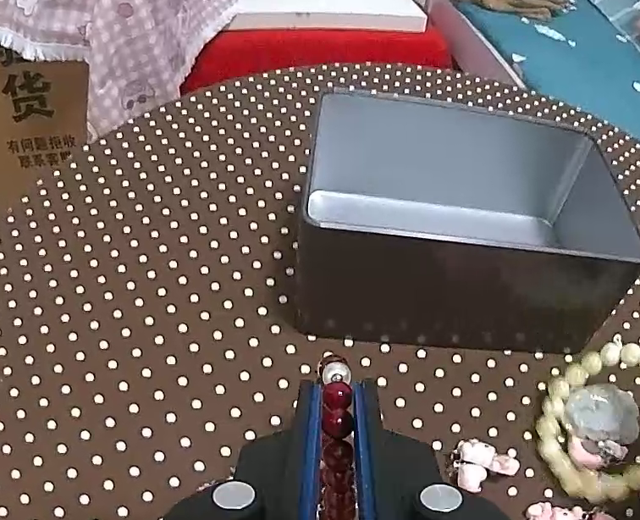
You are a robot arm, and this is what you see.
Prompt: between the spot at pixel (333, 431) and the spot at pixel (28, 151) which is further from camera
Response: The spot at pixel (28, 151).

Prompt: What's the distance to the spot at pixel (258, 335) from the camera position?
Response: Around 9.2 inches.

Prompt: In this picture, how far from the camera is the spot at pixel (135, 193)?
Response: Around 11.4 inches.

